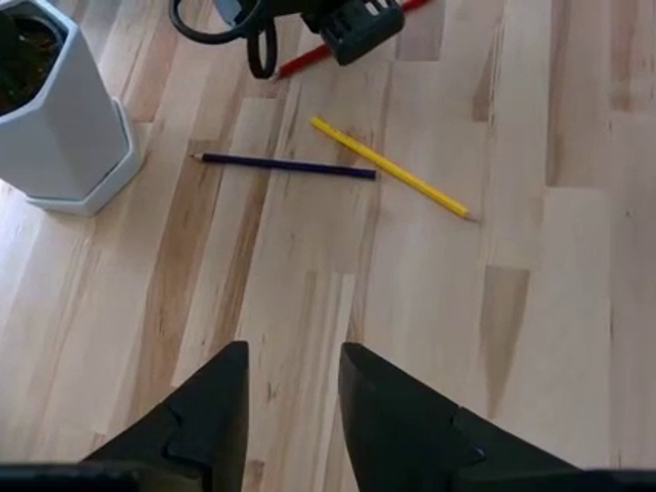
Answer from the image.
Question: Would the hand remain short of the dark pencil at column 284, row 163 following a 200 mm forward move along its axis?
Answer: Yes

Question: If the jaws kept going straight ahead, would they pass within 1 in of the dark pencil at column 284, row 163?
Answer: Yes

